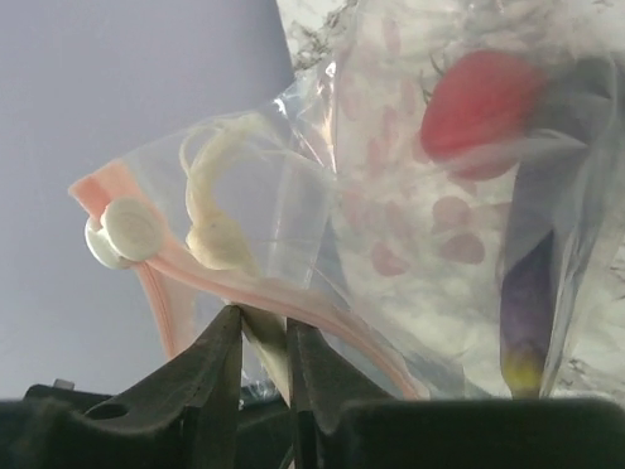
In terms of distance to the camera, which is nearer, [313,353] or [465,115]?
[313,353]

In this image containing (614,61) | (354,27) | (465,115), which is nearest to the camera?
(614,61)

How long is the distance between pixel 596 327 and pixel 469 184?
135 millimetres

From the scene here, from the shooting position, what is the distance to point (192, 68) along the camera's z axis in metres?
0.592

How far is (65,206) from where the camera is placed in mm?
548

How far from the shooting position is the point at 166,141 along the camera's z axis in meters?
0.586

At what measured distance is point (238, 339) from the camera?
0.429ft

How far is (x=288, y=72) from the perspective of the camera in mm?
645

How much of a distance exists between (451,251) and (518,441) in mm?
362

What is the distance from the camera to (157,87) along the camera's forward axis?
576mm

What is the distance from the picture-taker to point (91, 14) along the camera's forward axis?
1.754ft

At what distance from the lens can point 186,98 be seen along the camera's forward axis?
593mm

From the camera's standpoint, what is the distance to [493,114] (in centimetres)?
33.8

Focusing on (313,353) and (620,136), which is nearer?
(313,353)

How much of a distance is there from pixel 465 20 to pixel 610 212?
0.163 meters

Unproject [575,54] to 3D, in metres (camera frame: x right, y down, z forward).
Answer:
(0.155, -0.106, 0.304)

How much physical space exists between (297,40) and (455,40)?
241 mm

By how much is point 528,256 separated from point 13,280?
1.706ft

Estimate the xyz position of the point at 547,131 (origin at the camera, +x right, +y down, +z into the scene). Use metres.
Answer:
(0.148, -0.065, 0.323)

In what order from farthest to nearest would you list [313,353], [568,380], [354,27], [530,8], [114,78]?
[114,78] → [354,27] → [568,380] → [530,8] → [313,353]

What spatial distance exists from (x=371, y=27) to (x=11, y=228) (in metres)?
0.429

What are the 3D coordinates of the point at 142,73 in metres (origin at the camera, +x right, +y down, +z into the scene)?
(-0.197, -0.186, 0.566)
